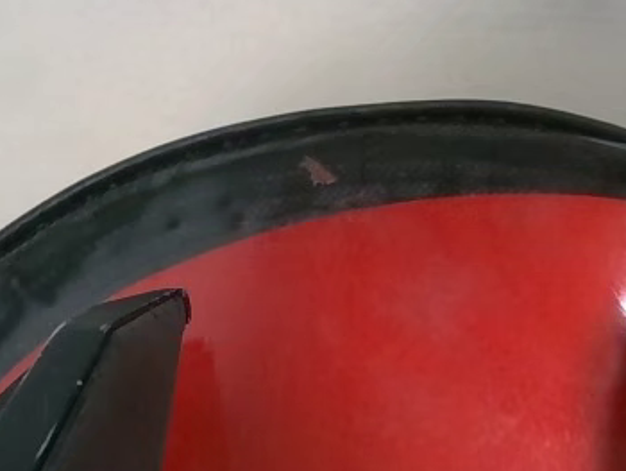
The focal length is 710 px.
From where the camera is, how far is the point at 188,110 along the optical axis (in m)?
0.156

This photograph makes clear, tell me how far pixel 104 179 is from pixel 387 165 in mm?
51

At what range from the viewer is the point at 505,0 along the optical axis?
0.161 m

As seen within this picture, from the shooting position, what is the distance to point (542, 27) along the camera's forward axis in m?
0.153

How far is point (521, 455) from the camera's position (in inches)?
3.72

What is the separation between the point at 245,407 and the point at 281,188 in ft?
0.137

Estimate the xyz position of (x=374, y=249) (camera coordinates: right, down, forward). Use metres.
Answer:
(0.010, 0.002, 0.117)

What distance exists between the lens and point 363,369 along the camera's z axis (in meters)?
0.105

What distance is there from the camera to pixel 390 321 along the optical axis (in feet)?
0.356

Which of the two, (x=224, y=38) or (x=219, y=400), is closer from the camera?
(x=219, y=400)

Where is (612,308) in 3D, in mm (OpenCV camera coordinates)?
(46, 11, 104)

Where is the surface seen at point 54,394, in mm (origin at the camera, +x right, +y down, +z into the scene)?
(-24, 15, 68)

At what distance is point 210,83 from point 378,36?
0.039m

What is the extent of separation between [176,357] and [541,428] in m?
0.053

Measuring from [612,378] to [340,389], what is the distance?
39mm

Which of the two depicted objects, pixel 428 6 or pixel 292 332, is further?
pixel 428 6

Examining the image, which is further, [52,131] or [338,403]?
[52,131]

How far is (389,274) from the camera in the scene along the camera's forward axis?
11.3 centimetres

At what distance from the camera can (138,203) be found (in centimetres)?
13.0

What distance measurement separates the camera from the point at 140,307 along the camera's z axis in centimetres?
9.1
